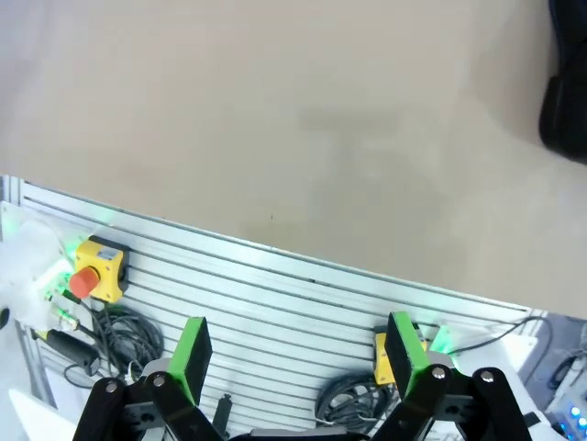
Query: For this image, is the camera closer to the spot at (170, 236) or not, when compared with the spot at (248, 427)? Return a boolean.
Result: true
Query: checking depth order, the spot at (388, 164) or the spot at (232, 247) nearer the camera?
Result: the spot at (388, 164)
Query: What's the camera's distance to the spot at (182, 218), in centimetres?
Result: 31.5 cm
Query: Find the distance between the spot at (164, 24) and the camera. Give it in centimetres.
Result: 25.3 cm
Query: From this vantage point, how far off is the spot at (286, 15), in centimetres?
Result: 24.9 cm
